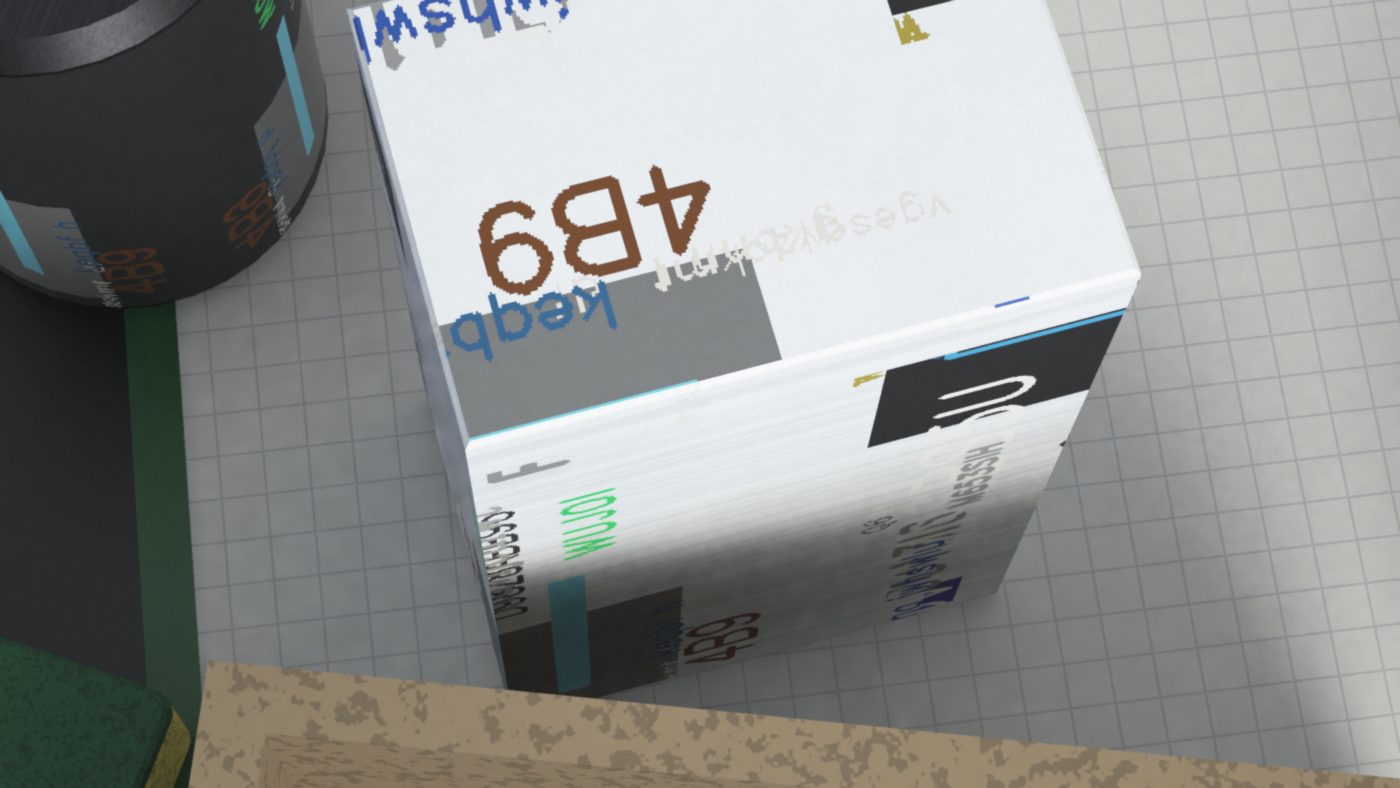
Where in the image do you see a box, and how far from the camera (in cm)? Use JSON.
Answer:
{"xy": [738, 308], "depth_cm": 38.1}

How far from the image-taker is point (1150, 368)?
0.55 metres

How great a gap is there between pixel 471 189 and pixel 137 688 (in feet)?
0.50

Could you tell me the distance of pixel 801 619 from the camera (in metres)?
0.51

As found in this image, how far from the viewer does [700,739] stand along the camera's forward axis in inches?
15.98

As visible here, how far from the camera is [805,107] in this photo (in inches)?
15.35

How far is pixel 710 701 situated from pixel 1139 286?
0.370 feet

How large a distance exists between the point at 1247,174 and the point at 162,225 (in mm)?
203

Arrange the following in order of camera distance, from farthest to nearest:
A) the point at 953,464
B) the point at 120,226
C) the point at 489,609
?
the point at 120,226, the point at 489,609, the point at 953,464

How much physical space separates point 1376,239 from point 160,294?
226 millimetres

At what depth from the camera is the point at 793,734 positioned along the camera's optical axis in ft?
1.33

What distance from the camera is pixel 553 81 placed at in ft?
1.28

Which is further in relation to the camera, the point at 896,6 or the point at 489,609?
the point at 489,609

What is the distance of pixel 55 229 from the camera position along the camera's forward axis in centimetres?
51.0

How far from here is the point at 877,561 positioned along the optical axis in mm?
490

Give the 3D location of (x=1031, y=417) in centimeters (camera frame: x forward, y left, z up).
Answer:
(43.4, -4.8, -0.3)

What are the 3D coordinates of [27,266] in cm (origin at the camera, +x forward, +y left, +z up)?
(53.3, 12.0, 2.3)

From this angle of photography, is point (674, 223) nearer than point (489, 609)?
Yes
